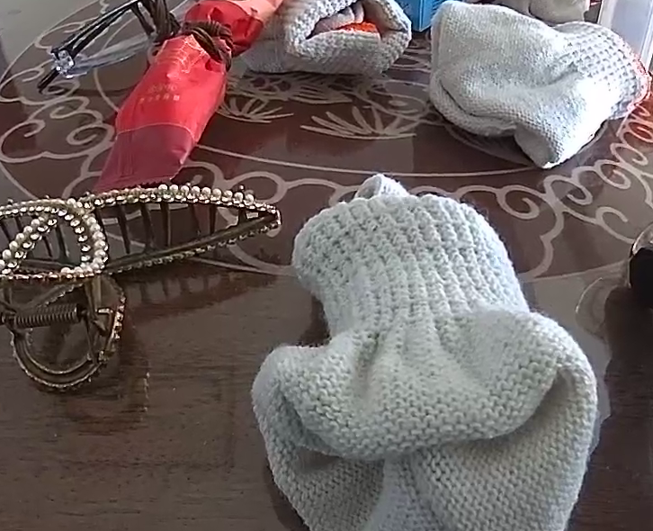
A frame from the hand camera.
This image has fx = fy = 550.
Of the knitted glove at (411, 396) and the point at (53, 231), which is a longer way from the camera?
The point at (53, 231).

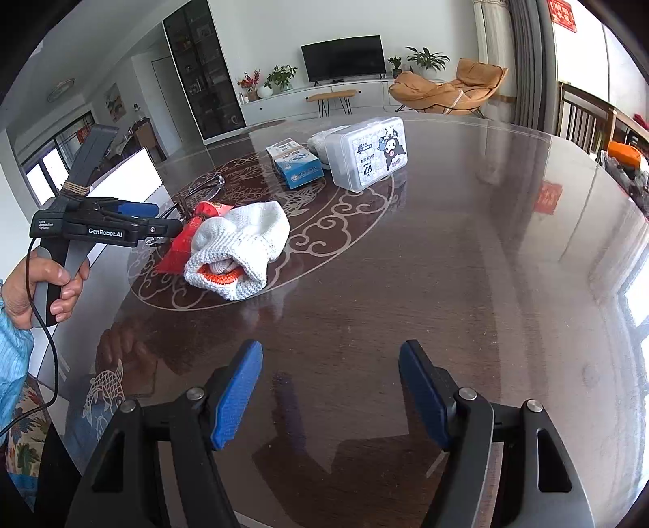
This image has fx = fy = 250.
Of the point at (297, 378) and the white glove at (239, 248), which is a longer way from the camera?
The white glove at (239, 248).

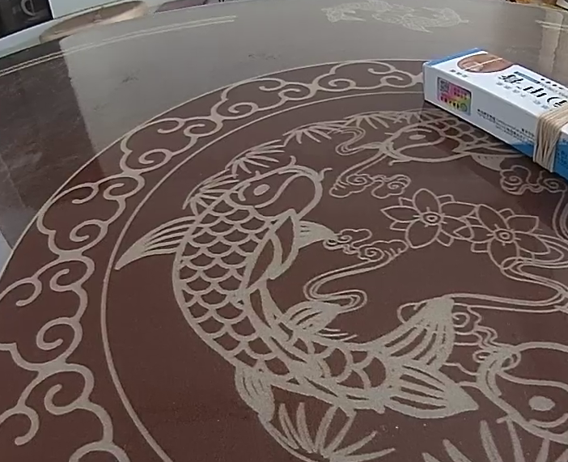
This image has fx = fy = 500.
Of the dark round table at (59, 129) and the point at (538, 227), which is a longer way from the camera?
The dark round table at (59, 129).

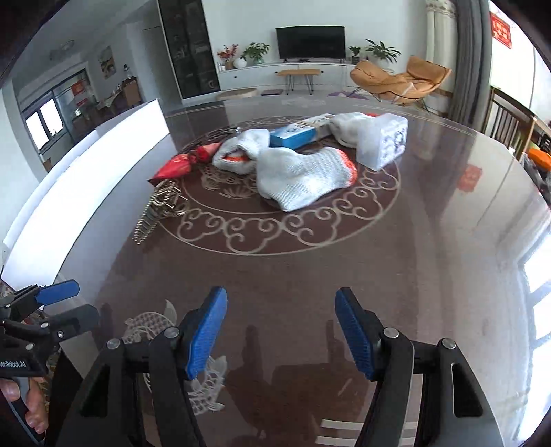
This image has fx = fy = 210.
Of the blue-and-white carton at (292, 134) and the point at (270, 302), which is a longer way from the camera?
The blue-and-white carton at (292, 134).

